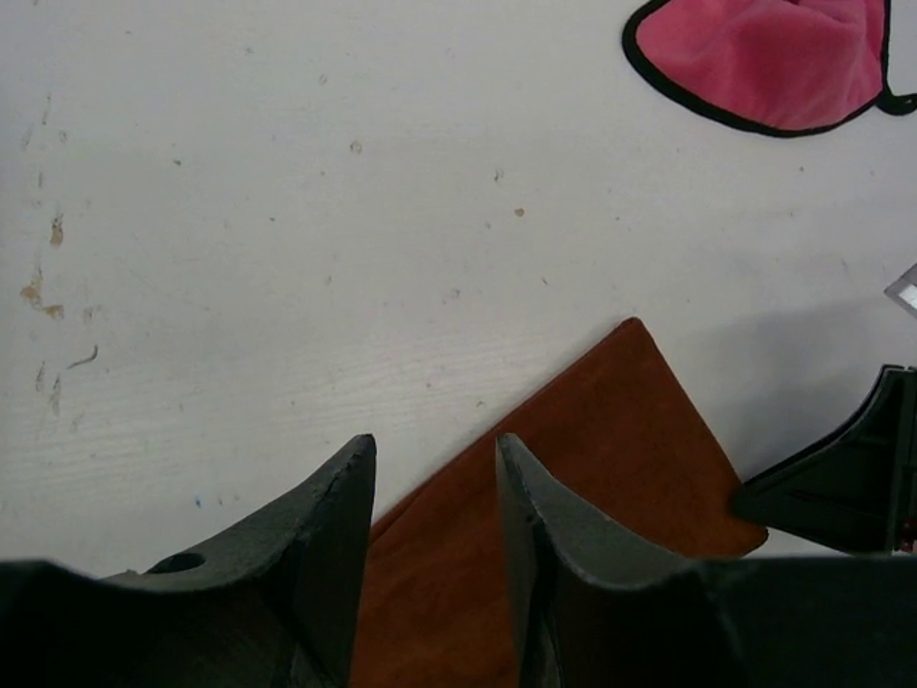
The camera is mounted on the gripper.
Tell me which way, left or right, the TCP should go for the pink towel at pixel column 778, row 68.
right

How far off is the brown cloth at pixel column 612, row 426 from whoever took this picture?
0.34 metres

Would the gripper have to move left or right to meet the brown cloth at pixel column 612, row 426?
right

Would the hand remain short of the pink towel at pixel column 778, row 68 following a 0.7 metres forward move along its axis?
nope

